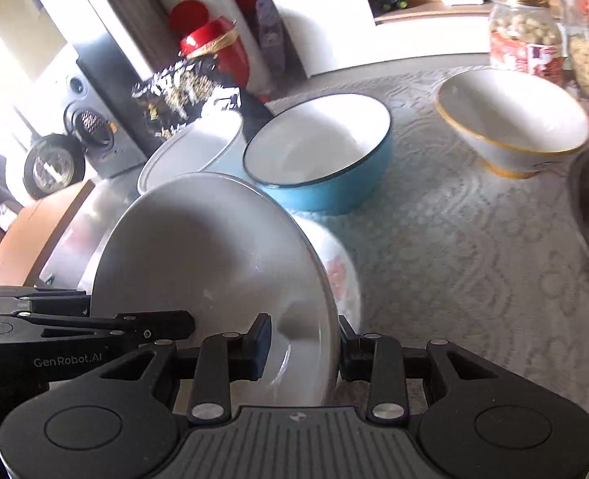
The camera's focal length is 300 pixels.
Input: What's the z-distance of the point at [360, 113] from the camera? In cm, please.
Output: 27.9 cm or so.
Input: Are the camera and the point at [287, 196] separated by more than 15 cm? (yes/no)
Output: yes
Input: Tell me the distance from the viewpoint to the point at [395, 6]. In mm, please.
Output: The camera is 1215 mm from the point at [395, 6].
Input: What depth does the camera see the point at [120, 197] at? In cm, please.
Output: It's roughly 162.6 cm from the lens.
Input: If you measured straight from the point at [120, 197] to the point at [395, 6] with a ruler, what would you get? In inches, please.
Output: That's roughly 75.0 in.
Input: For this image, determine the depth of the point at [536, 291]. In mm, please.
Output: 171 mm or so.
